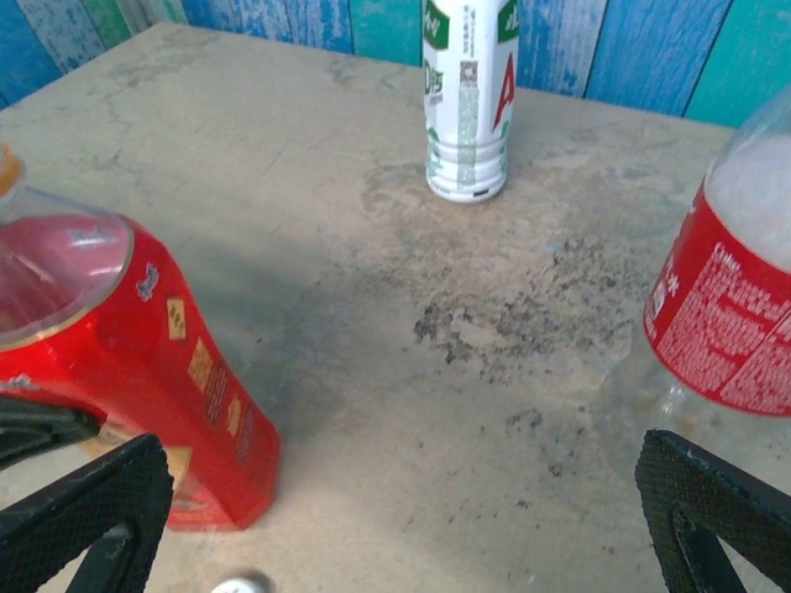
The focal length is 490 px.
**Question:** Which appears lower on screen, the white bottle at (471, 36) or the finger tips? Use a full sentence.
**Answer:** In the photo, the finger tips appear lower than the white bottle at (471, 36).

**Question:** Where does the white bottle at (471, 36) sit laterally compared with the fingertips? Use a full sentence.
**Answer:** The left-right offset of the white bottle at (471, 36) with respect to the end effector is 1.6 in right.

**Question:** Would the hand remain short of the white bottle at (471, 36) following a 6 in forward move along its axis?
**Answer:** Yes

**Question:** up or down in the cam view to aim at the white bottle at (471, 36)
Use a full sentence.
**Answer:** To point straight at the white bottle at (471, 36), the robot's hand shifts in its camera picture up.

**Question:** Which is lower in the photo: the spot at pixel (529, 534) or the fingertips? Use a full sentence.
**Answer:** In the photo, the spot at pixel (529, 534) appears lower than the fingertips.

